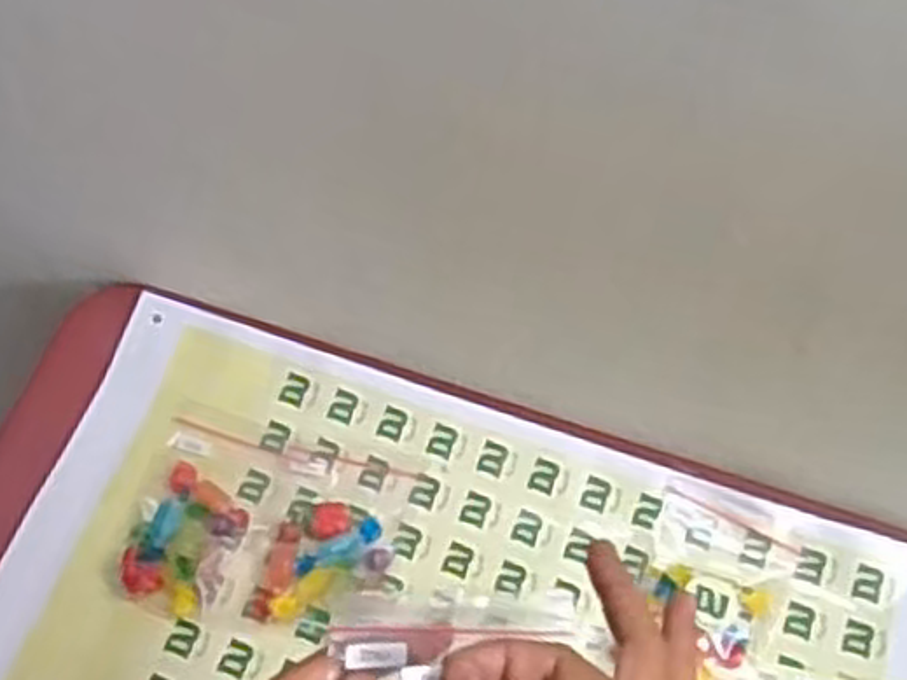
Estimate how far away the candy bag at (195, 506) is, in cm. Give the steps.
Edge pixels: (243, 419), (166, 615)
Real size ≈ 11.6 cm
Size in pixels = √((243 - 166)² + (615 - 419)²) = 211 px
Focal length ≈ 1190 px
Distance = focal length × real size / size in pixels = 1190 × 11.6 / 211 = 65.4 cm
